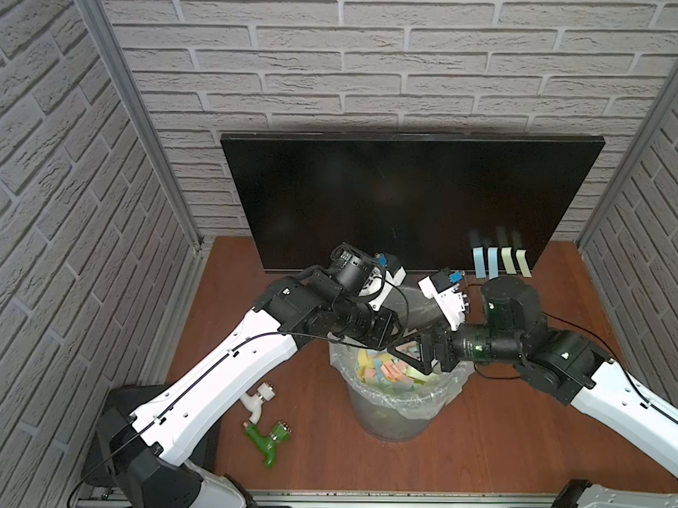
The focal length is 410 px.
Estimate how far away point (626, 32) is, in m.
0.819
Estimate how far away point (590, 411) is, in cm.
48.8
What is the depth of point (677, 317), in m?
0.888
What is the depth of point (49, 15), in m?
0.692
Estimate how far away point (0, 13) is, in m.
0.590
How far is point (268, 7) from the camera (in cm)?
78.4
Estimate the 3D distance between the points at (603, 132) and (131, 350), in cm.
124.2
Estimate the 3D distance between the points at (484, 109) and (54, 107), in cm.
85.2
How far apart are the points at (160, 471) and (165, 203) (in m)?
0.884
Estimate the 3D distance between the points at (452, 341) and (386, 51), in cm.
62.4
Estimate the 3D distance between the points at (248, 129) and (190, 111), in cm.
13.3
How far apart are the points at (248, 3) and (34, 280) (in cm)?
62.8
